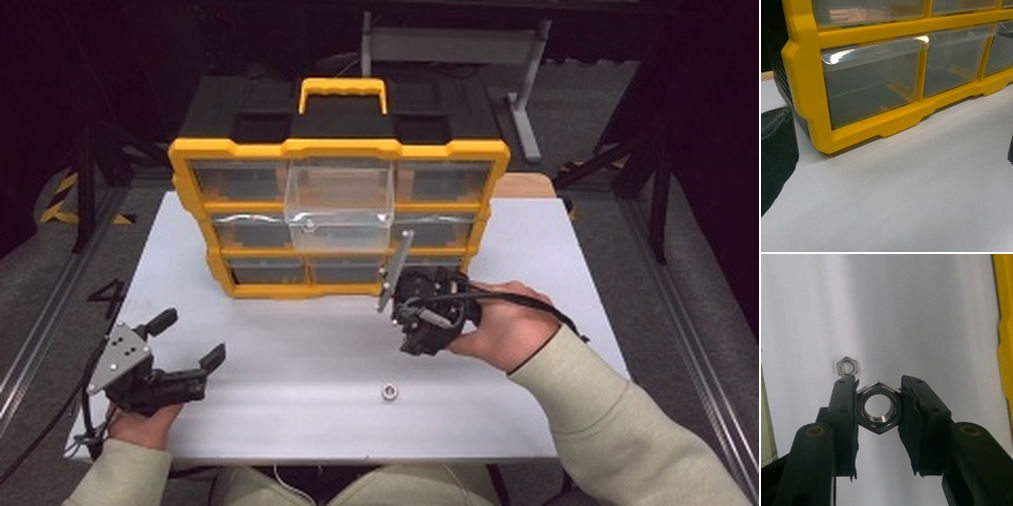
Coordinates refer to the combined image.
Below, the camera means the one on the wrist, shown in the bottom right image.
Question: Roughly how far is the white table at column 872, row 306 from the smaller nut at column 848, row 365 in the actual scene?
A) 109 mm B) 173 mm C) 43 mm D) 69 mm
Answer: D) 69 mm

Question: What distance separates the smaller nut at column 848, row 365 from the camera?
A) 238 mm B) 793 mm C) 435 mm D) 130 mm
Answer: A) 238 mm

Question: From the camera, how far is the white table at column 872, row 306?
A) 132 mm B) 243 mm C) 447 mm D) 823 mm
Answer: B) 243 mm

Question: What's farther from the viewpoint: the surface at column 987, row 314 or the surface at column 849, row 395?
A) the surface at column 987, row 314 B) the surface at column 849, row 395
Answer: A) the surface at column 987, row 314

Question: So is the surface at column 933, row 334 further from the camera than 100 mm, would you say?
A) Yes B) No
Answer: A) Yes

